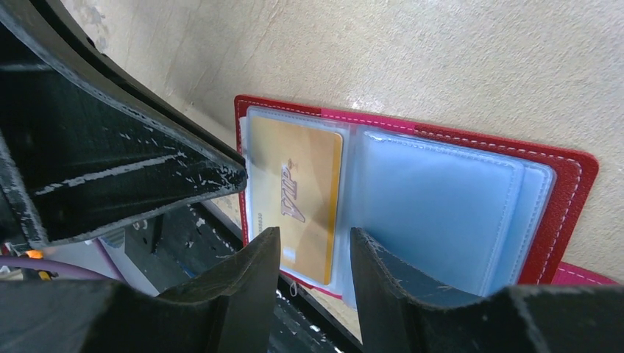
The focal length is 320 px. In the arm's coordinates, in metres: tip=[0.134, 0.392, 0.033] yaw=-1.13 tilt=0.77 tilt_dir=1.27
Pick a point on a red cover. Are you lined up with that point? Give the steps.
Red cover: at (572, 163)
Spot straight below the gripper: (330, 226)
Error right in the picture ≈ 0.088 m
Error up in the picture ≈ 0.045 m
Picture right, in the arm's axes = (cos(yaw), sin(yaw)) = (cos(-1.13), sin(-1.13)) = (0.427, -0.904)
Picture up, in the arm's axes = (-sin(yaw), cos(yaw)) = (0.904, 0.427)
Move = error right × picture right + error up × picture up = 0.088 × (0.427, -0.904) + 0.045 × (0.904, 0.427) = (0.078, -0.060) m
Target = tip + move = (0.134, 0.392) + (0.078, -0.060) = (0.212, 0.332) m
Length of the move = √(0.078² + (-0.060)²) = 0.098 m
Lined up (within 0.02 m)? 0.098 ≥ 0.02, so no
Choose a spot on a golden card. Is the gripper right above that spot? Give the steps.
Golden card: at (295, 151)
Spot straight below the gripper: (330, 226)
Error right in the picture ≈ -0.019 m
Error up in the picture ≈ 0.035 m
Picture right, in the arm's axes = (cos(yaw), sin(yaw)) = (cos(-1.13), sin(-1.13)) = (0.427, -0.904)
Picture up, in the arm's axes = (-sin(yaw), cos(yaw)) = (0.904, 0.427)
Move = error right × picture right + error up × picture up = -0.019 × (0.427, -0.904) + 0.035 × (0.904, 0.427) = (0.024, 0.032) m
Target = tip + move = (0.134, 0.392) + (0.024, 0.032) = (0.158, 0.424) m
Length of the move = √(0.024² + 0.032²) = 0.040 m
Lined up (within 0.02 m)? 0.040 ≥ 0.02, so no
